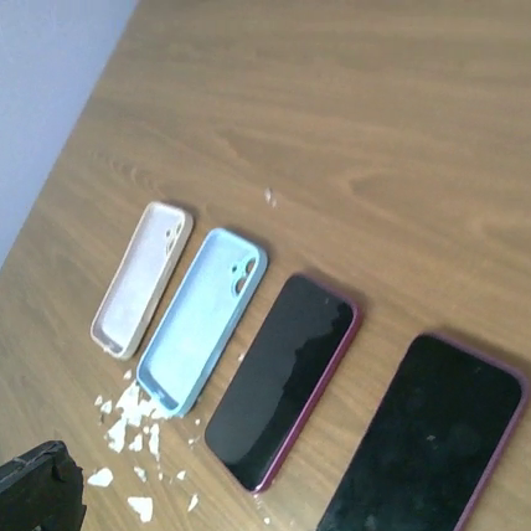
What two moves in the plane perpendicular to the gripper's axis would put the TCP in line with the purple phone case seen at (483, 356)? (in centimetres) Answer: right 9; down 7
